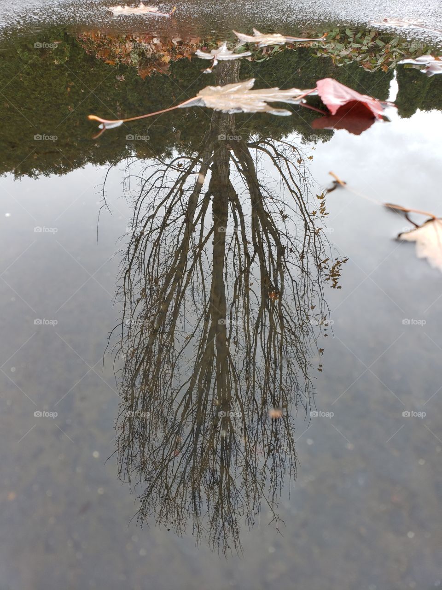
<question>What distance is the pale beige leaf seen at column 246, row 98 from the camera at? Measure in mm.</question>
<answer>419 millimetres</answer>
